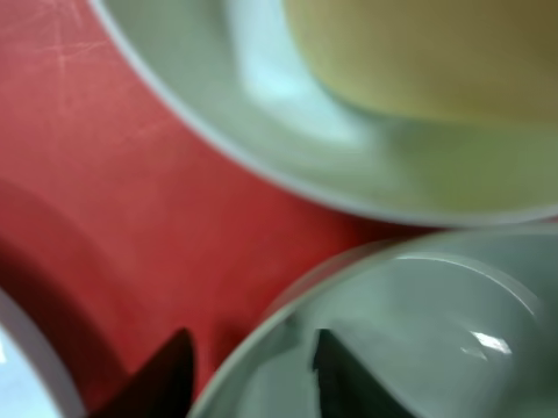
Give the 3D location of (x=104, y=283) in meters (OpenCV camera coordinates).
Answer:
(-0.052, 0.022, 0.108)

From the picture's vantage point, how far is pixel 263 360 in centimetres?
10.7

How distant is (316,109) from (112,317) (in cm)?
8.4

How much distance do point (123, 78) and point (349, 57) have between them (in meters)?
0.061

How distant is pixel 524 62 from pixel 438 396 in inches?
3.69

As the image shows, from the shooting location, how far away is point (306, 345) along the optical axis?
108 millimetres

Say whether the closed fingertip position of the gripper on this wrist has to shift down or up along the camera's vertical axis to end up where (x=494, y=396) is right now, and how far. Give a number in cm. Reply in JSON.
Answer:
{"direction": "down", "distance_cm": 1.8}

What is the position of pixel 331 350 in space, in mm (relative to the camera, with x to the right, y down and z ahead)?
(11, 30, 80)

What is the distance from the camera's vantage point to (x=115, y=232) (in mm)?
106

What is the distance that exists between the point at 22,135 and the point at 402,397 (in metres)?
0.132

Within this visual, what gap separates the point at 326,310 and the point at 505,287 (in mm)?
47

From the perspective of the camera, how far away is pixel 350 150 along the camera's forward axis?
0.099 metres

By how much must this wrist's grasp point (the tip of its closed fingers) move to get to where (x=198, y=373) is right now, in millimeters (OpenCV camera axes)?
(-18, 15, 17)

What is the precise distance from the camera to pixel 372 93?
0.100 metres

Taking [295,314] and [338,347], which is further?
[295,314]

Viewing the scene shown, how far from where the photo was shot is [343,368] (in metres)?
0.072

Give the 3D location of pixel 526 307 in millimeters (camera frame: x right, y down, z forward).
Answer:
(65, 26, 103)

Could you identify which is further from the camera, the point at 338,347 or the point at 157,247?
the point at 157,247

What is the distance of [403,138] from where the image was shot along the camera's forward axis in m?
0.098

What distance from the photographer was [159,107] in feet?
0.334

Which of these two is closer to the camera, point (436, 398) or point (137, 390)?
point (137, 390)

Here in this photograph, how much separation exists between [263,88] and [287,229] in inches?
1.52

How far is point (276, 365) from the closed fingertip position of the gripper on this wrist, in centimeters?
1.8

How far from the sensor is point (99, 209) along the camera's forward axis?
0.105 metres

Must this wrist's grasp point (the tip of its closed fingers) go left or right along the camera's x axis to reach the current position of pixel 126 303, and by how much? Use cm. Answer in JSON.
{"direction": "left", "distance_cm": 3.9}
